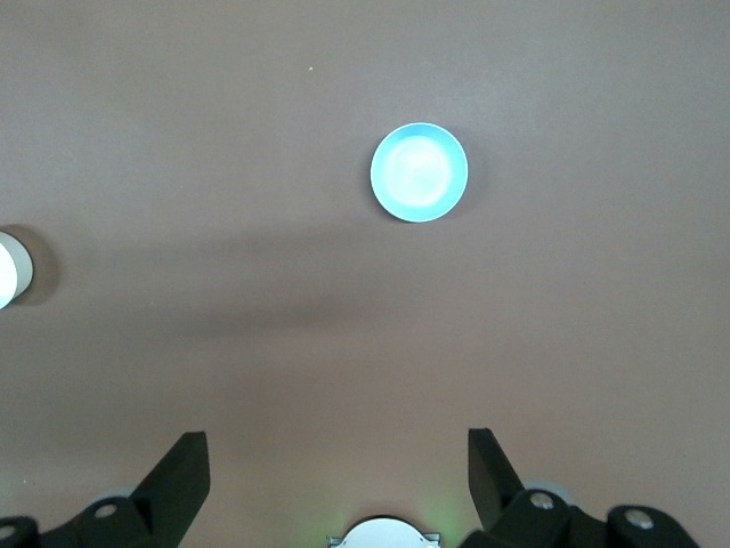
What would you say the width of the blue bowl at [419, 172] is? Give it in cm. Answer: 12.6cm
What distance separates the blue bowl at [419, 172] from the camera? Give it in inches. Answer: 22.8in
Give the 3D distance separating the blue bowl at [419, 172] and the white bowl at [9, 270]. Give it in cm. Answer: 56.2cm
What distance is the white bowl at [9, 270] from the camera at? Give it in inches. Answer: 23.0in
